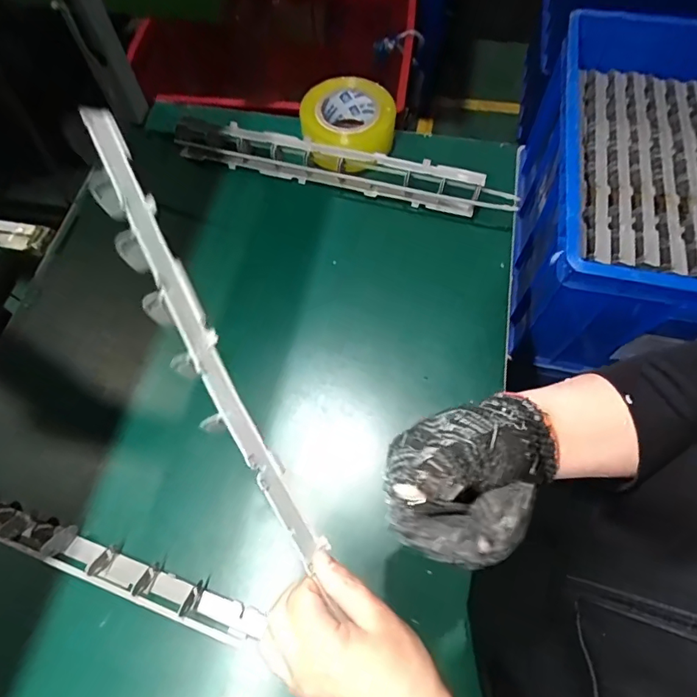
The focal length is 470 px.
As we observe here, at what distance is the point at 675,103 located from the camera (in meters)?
0.800

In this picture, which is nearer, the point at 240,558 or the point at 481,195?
the point at 240,558

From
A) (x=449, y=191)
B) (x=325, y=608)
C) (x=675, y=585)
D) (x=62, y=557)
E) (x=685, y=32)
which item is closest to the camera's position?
(x=675, y=585)

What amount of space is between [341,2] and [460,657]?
1.704m

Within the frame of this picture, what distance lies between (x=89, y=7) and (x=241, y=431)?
23.25 inches

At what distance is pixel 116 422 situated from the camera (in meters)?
0.533

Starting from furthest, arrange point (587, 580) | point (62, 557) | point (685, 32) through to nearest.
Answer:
point (685, 32)
point (62, 557)
point (587, 580)

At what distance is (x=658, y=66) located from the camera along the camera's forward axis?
80.4cm

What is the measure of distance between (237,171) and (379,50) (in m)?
0.971

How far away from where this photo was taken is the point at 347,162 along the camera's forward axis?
2.097ft

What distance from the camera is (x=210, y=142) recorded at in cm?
64.8

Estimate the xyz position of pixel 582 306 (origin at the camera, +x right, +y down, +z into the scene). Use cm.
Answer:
(35.9, -6.5, 72.4)

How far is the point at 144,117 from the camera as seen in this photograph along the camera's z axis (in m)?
0.711

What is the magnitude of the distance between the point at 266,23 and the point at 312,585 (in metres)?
1.864

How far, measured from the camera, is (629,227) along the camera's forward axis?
2.274 ft

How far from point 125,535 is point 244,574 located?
0.412ft

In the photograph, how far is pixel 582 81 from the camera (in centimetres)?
84.0

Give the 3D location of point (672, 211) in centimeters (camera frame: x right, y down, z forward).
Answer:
(48.1, -20.3, 70.2)

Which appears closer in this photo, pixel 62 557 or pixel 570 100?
pixel 62 557

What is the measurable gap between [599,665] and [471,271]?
18.66 inches

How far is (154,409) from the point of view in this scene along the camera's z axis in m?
0.537

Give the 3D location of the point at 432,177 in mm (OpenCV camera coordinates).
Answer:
(108, -220, 609)

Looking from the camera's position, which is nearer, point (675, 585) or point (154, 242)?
point (675, 585)
